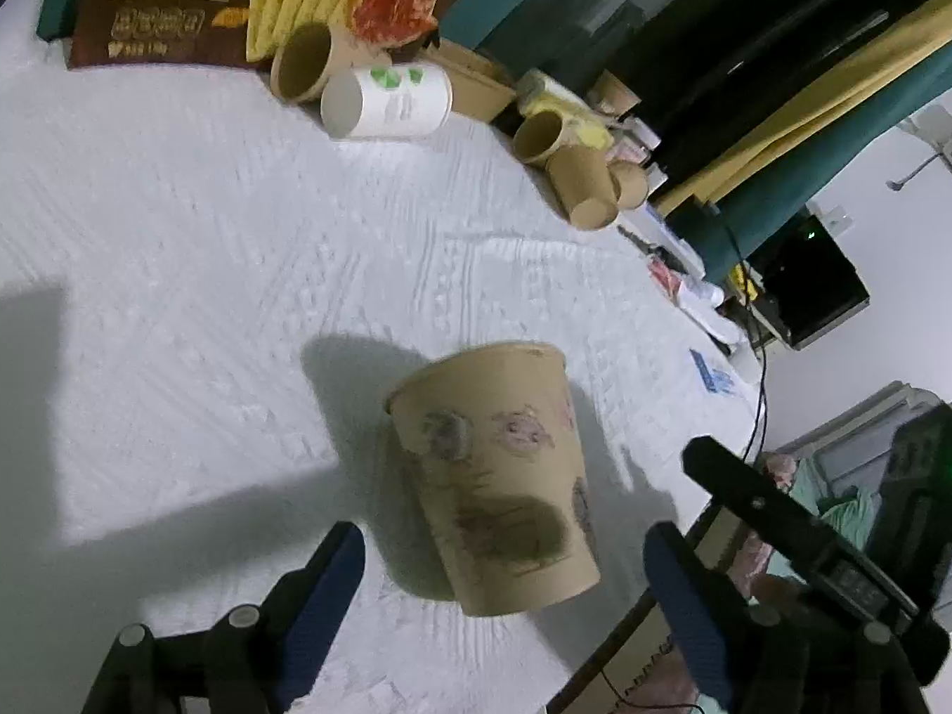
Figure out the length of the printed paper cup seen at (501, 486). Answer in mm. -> My estimate is 87 mm.
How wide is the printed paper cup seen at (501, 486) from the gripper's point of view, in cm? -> Somewhere near 6.0 cm.
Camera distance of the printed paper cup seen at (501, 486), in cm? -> Approximately 13.3 cm.
